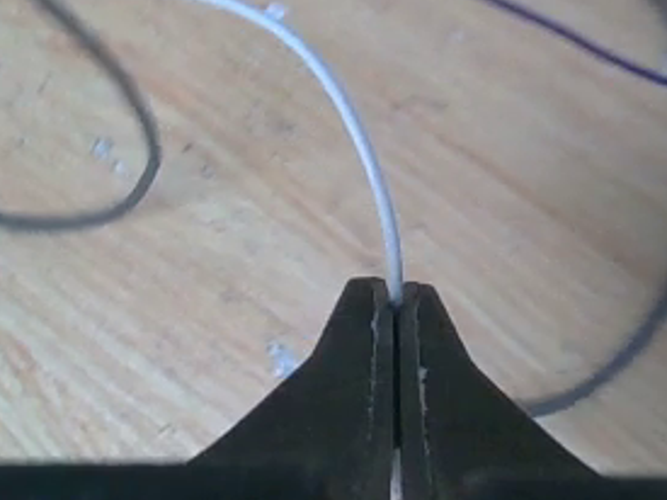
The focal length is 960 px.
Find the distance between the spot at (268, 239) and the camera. Roughly 225 mm from the viewpoint.
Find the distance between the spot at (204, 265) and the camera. Roughly 231 mm from the viewpoint.
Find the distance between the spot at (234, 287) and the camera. Roughly 228 mm from the viewpoint.
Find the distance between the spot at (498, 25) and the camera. Roughly 208 mm from the viewpoint.
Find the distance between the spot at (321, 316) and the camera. Roughly 220 mm from the viewpoint.
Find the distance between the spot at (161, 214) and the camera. Roughly 236 mm from the viewpoint.
